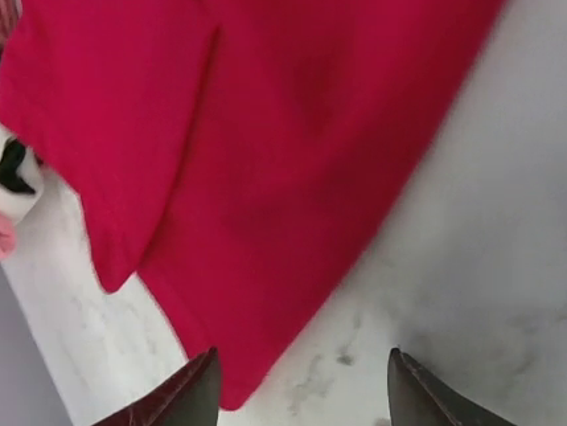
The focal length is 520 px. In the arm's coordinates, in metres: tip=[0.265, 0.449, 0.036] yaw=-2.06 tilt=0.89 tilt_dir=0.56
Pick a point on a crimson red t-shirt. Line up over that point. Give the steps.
Crimson red t-shirt: pixel (238, 123)
Where the gripper would land: (352, 336)
Offset right in the image ≈ -0.042 m
Offset up in the image ≈ 0.060 m
Image right, in the arm's axes = (cos(yaw), sin(yaw)) = (cos(-2.06), sin(-2.06)) = (-0.470, -0.883)
Image up, in the arm's axes = (-sin(yaw), cos(yaw)) = (0.883, -0.470)
Move = offset right × image right + offset up × image up = -0.042 × (-0.470, -0.883) + 0.060 × (0.883, -0.470) = (0.073, 0.009) m
Goal = tip + move = (0.265, 0.449) + (0.073, 0.009) = (0.338, 0.458) m
Length of the move = √(0.073² + 0.009²) = 0.074 m
Already lined up (within 0.02 m)? 0.074 ≥ 0.02, so no
